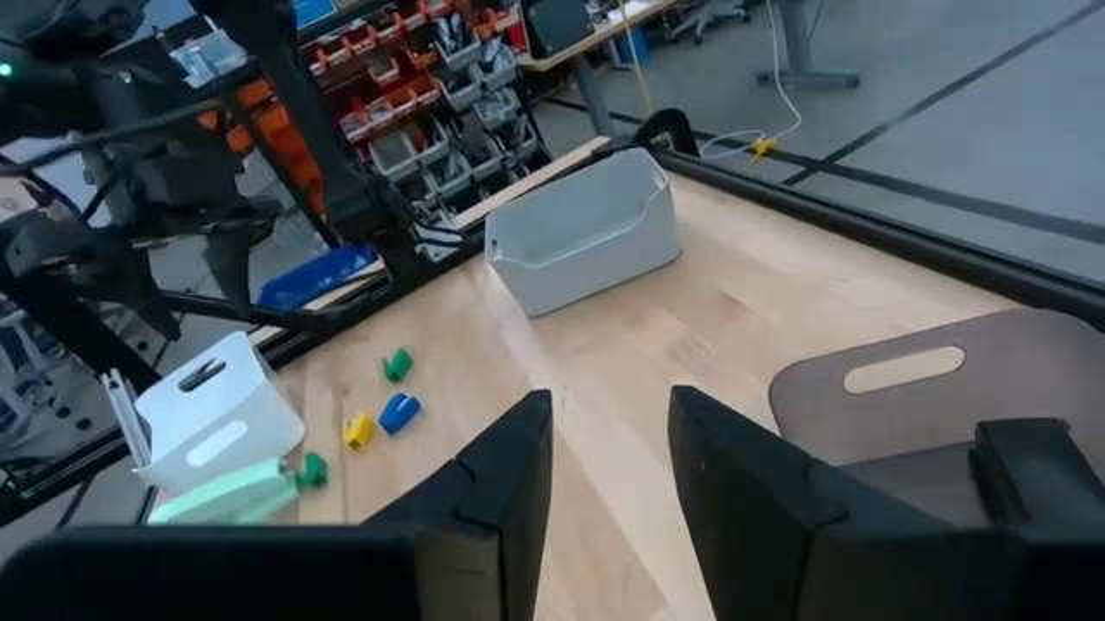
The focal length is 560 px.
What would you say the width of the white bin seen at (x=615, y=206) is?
0.181 m.
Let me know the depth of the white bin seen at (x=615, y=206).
0.655 m.
